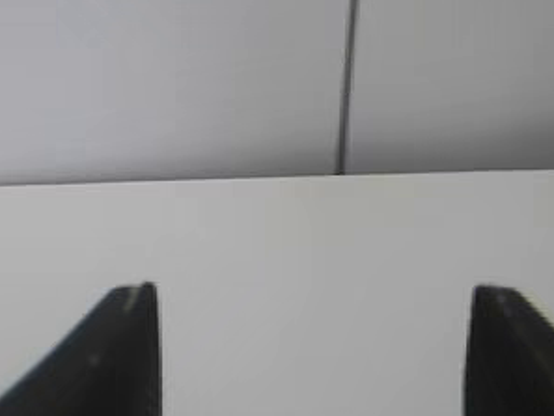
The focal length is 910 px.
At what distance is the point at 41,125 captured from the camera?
551mm

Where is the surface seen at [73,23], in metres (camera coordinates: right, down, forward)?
(-0.116, -0.105, 0.517)

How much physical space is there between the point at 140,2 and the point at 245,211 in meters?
0.134

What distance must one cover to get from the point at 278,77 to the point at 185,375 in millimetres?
203

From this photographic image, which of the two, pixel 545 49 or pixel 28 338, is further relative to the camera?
pixel 545 49

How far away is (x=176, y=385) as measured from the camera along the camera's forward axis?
1.377 feet

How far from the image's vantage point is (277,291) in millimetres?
472

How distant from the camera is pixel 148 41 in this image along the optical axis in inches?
20.76

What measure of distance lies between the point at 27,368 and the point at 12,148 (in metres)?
0.175

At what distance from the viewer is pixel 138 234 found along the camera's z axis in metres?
0.513

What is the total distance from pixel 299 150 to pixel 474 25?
0.134m

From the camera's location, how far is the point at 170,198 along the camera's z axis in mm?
542

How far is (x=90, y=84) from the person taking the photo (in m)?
0.539

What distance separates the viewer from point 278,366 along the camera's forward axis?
0.429 m

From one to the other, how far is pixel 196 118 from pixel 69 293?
0.143 meters

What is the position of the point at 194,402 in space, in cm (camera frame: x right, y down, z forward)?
(-3.5, 8.3, 41.1)

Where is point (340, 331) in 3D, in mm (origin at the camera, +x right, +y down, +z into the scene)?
(30, 58, 447)

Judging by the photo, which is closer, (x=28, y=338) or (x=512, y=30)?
(x=28, y=338)

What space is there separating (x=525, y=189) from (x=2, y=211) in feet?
1.003

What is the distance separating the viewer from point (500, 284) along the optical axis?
47.6cm
